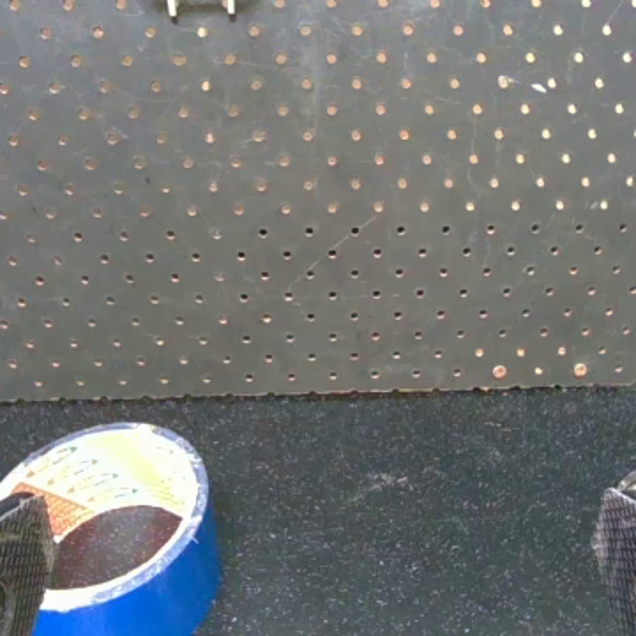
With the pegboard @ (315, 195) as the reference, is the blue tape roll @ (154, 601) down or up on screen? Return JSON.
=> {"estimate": "down"}
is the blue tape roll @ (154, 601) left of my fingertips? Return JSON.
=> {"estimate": true}
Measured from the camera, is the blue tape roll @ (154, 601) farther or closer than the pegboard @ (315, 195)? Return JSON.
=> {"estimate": "closer"}
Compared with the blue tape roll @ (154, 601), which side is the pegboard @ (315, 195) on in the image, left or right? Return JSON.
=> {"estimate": "right"}
